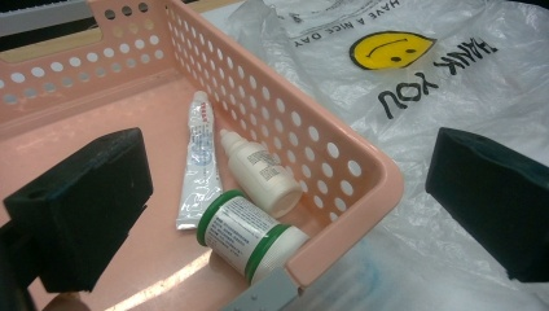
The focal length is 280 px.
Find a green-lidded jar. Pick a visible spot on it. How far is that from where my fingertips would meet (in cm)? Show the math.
Where the fingertips would meet: at (287, 143), depth ≈ 10.8 cm
Green-lidded jar: at (257, 242), depth ≈ 14.3 cm
Forward = object depth − fingertip depth = 14.3 − 10.8 = 3.5 cm
Right of the fingertips ≈ -1.4 cm
Down from the fingertips ≈ 4.9 cm
Total distance = √(forward² + right² + down²) = √(3.5² + (-1.4)² + 4.9²) = 6.2 cm
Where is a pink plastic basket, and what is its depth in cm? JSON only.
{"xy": [112, 86], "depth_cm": 28.4}
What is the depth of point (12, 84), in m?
0.240
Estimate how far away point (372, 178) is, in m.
0.129
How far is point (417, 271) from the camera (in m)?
0.171
